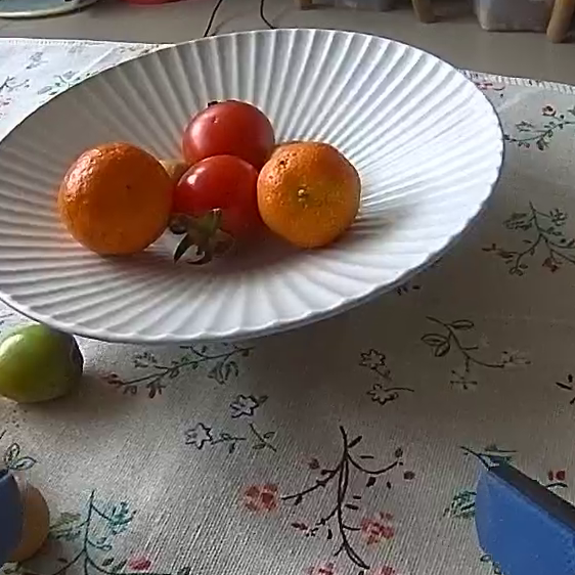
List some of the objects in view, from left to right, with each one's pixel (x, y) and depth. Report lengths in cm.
1. red tomato: [225, 183]; 27.2 cm
2. red tomato: [239, 129]; 30.0 cm

